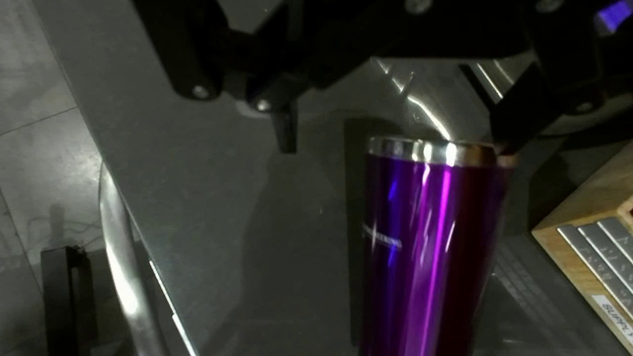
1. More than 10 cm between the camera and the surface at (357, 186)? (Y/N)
Y
